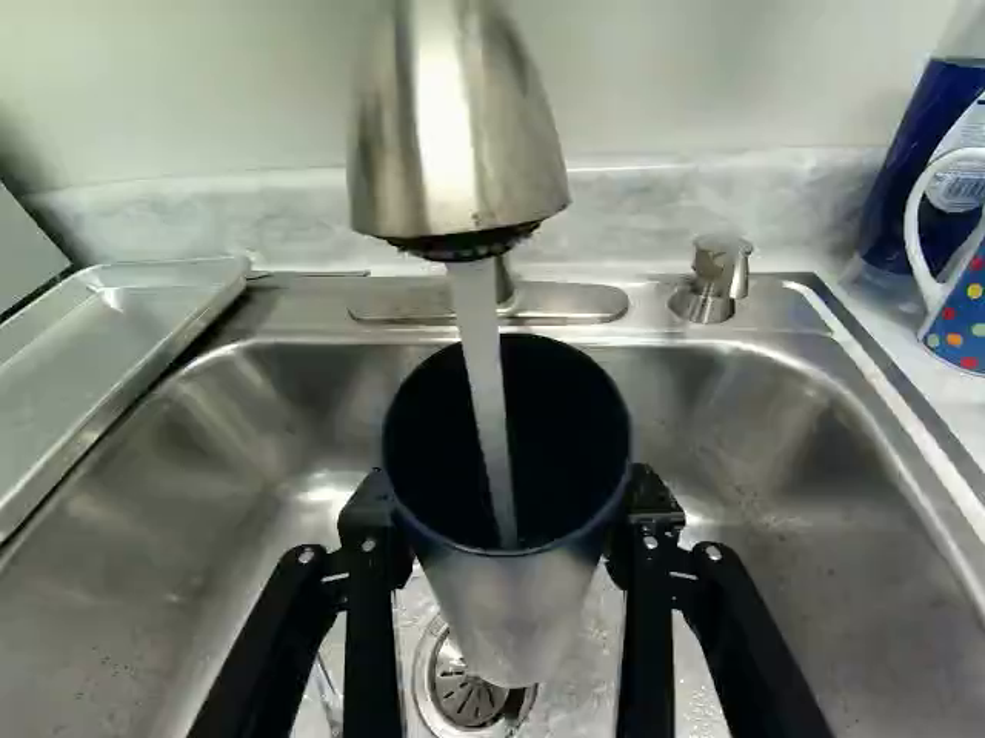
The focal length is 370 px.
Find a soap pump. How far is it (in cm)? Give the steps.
Location: (714, 280)
Edge pixels: (692, 271), (746, 293)
Span in the image = √((746 - 692)² + (293 - 271)²) = 58 px
Actual span ≈ 4.4 cm
Distance = focal length × actual span / span in the image = 370 × 4.4 / 58 = 28.1 cm
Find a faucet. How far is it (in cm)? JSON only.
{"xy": [457, 132], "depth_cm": 7.3}
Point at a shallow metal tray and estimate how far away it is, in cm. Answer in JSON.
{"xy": [131, 332], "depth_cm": 35.4}
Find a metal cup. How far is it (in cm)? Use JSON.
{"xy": [511, 603], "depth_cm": 10.9}
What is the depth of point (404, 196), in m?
0.07
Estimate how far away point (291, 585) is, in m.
0.11
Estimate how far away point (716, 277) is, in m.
0.29
